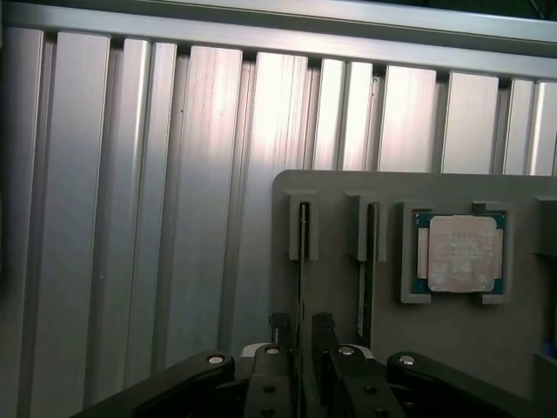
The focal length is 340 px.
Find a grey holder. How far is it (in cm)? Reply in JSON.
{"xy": [452, 349], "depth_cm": 20.4}
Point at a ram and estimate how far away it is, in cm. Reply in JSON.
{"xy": [302, 252], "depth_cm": 17.4}
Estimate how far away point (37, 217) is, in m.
0.206
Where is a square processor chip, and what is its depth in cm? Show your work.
Location: (459, 252)
Opposite edges: (464, 215), (464, 293)
Apparent span = 293 − 215 = 78 px
Physical span ≈ 4.4 cm
Depth = focal length × physical span / apparent span = 340 × 4.4 / 78 = 19.2 cm
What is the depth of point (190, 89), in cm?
20.7
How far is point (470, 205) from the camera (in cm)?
20.3
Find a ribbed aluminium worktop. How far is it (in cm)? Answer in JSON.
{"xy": [131, 219], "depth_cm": 20.7}
